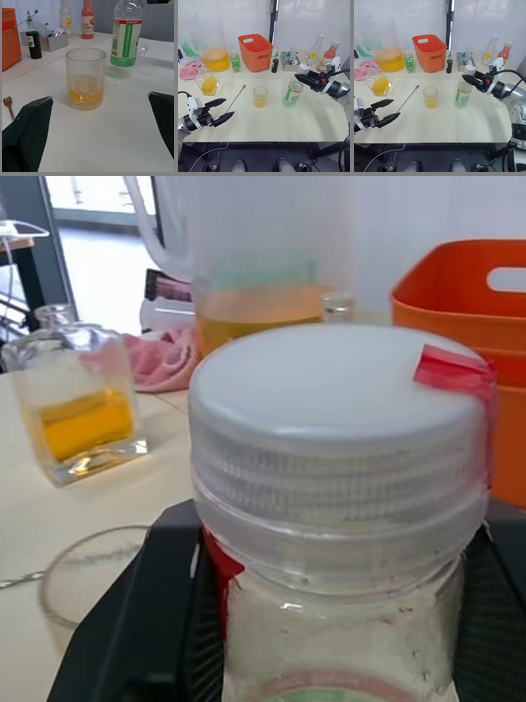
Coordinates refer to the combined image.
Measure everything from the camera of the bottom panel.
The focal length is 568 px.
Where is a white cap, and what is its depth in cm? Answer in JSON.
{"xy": [331, 417], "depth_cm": 5.8}
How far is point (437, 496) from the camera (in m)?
0.060
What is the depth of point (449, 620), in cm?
7.4
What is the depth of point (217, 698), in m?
0.070
